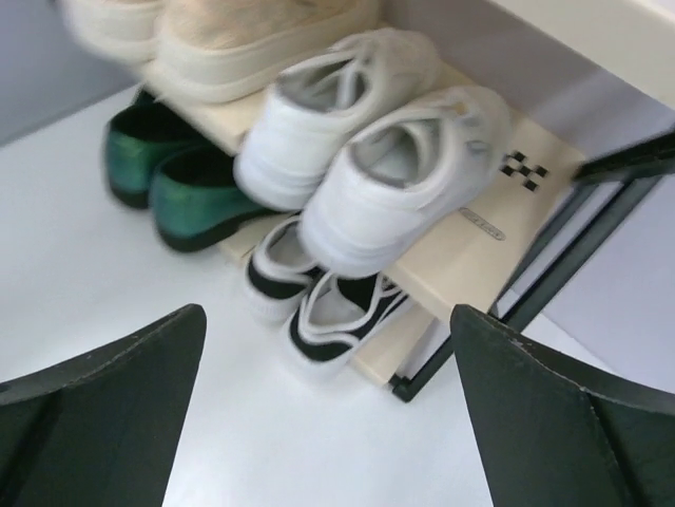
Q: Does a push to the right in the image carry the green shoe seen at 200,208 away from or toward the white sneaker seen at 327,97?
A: Toward
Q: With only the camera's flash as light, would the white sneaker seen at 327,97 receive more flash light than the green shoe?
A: Yes
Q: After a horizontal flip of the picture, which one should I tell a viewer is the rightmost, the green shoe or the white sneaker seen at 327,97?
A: The green shoe
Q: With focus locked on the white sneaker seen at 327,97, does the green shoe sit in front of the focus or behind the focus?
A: Behind the focus
